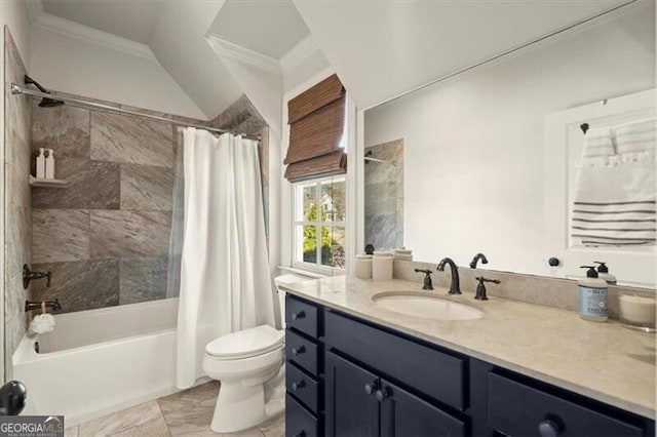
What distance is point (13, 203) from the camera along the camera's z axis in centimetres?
162

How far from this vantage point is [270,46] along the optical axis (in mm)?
2125

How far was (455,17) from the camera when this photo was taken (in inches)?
44.7

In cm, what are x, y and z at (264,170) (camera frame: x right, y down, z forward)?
(-53, -39, 240)

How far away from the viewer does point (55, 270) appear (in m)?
2.26

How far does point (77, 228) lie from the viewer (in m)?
2.37

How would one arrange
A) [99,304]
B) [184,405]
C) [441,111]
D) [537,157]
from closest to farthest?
1. [537,157]
2. [441,111]
3. [184,405]
4. [99,304]

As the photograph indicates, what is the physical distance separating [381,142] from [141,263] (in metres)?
2.37

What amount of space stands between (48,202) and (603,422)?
3.19 metres

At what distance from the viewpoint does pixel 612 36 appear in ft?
3.00

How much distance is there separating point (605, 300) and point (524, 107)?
70 centimetres

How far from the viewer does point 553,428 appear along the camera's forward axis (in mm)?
570

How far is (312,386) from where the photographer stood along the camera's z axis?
1.17 m

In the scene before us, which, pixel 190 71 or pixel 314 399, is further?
pixel 190 71

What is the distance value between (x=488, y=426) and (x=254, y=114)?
7.87ft

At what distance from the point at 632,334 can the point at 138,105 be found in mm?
3431

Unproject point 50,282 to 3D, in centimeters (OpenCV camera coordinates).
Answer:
(-211, 49, 223)

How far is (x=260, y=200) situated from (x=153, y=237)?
3.80ft

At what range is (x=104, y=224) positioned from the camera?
8.14 ft

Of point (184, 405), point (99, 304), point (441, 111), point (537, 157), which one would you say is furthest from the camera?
point (99, 304)

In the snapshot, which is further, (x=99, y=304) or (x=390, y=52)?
(x=99, y=304)

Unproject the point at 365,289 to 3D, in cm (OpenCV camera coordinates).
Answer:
(16, 31, 128)

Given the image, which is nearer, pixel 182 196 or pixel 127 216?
pixel 182 196
